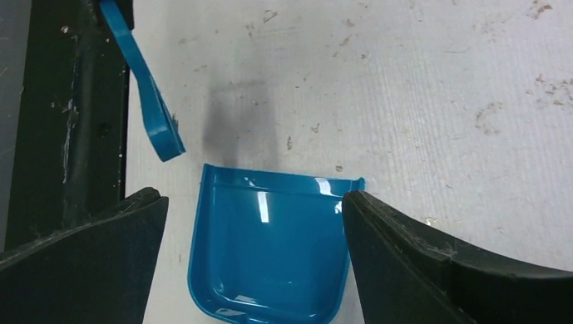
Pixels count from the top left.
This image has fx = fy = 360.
The estimated depth of point column 439, row 274 from the camera is seven centimetres.
A string stretched from the blue plastic dustpan @ column 266, row 263 to point column 269, row 36 would measure nineteen centimetres.
Looking through the camera, the blue plastic dustpan @ column 266, row 263 is about twenty-eight centimetres away.
Looking through the camera, point column 304, row 203 is about twenty-eight centimetres away.
In this photo, of point column 465, row 206 and point column 269, row 36, the one closer to the camera is point column 465, row 206.
